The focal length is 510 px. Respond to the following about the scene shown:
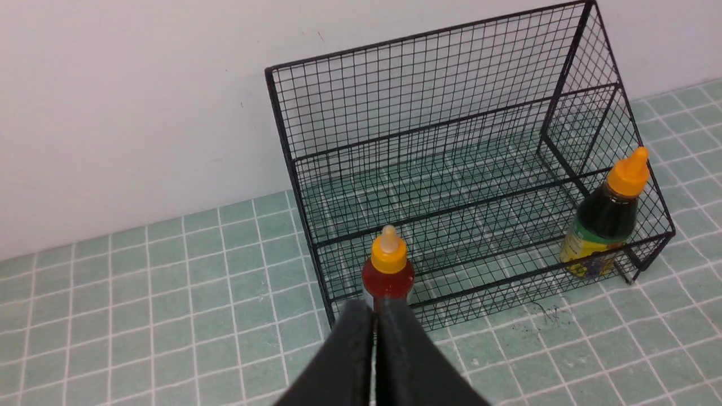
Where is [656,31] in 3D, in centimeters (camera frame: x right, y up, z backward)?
(38.3, 23.3, -66.9)

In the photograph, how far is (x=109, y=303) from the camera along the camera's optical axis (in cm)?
63.0

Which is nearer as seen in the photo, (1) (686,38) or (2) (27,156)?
(2) (27,156)

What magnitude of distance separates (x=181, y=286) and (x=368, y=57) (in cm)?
36.1

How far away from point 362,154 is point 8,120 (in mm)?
404

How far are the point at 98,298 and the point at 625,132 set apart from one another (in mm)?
748

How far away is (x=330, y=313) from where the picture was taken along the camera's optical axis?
0.542 m

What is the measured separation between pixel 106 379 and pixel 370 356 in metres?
0.582

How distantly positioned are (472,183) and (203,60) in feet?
1.269

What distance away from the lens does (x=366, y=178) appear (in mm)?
726

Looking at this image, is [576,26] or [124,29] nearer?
[124,29]

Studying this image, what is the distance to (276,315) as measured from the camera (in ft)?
1.995

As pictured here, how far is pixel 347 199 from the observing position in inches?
27.72

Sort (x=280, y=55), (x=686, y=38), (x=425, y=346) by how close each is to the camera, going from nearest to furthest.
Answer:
(x=425, y=346) → (x=280, y=55) → (x=686, y=38)

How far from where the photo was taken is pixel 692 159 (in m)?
0.717

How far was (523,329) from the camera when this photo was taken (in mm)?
582

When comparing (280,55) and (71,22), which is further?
(280,55)

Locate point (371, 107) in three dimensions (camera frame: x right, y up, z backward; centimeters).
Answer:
(1.1, 12.7, -63.2)

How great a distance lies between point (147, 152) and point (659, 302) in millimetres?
621

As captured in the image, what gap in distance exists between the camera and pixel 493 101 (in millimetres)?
690

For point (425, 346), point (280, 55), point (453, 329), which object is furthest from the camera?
point (453, 329)

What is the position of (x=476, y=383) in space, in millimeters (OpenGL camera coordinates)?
(122, -187, -548)

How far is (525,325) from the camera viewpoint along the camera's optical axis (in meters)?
0.585
